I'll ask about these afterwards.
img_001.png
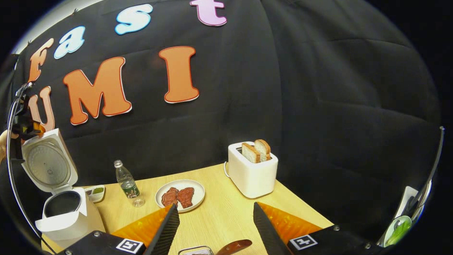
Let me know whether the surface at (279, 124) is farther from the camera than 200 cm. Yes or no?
No.
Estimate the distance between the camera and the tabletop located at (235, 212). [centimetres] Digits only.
43.5
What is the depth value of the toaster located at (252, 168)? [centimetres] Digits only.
45.4
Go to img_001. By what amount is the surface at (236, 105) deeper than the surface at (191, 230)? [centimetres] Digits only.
43.1
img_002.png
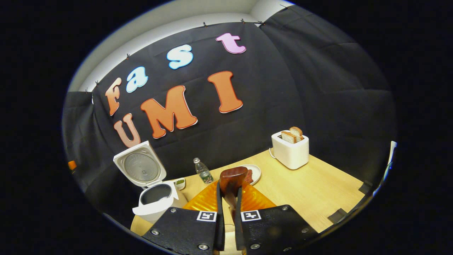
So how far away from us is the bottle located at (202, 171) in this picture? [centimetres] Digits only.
53.0
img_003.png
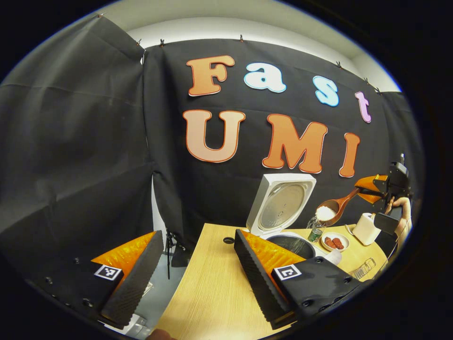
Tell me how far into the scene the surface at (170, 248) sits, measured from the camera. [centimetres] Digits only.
103.9
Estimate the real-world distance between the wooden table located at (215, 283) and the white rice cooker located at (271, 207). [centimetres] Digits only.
35.5
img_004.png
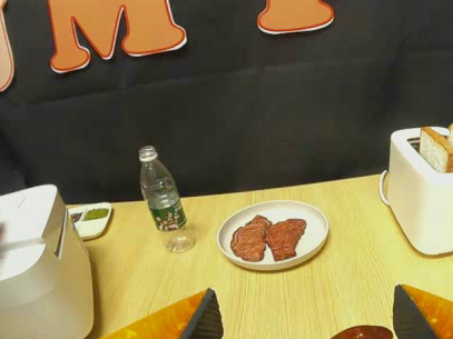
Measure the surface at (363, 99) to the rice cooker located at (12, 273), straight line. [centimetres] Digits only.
75.7
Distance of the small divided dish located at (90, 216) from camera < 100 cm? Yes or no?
Yes.
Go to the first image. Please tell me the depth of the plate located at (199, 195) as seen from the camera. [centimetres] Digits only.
52.3
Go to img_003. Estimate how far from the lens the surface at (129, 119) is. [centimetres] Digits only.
61.8
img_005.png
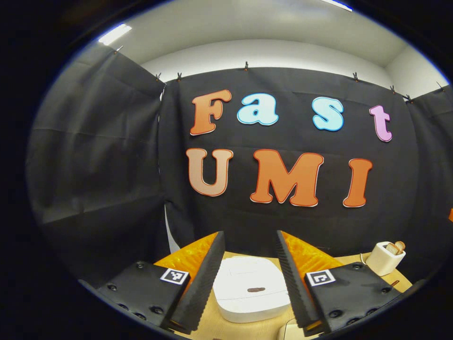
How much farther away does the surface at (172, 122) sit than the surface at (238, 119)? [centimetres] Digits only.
20.0
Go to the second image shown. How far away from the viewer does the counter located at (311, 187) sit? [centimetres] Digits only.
29.8
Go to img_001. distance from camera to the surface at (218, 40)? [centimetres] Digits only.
66.5
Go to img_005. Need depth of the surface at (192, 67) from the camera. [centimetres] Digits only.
96.4
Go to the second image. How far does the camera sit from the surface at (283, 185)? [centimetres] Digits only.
39.8
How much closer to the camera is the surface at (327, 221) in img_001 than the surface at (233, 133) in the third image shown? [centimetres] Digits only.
44.9
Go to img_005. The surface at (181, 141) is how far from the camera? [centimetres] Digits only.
100.5
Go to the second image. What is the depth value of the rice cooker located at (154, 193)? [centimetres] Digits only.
41.4
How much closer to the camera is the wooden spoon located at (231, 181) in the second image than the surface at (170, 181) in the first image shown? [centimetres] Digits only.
55.1
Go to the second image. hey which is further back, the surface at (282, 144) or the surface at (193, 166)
surface at (193, 166)
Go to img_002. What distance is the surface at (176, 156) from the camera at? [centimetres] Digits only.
76.1
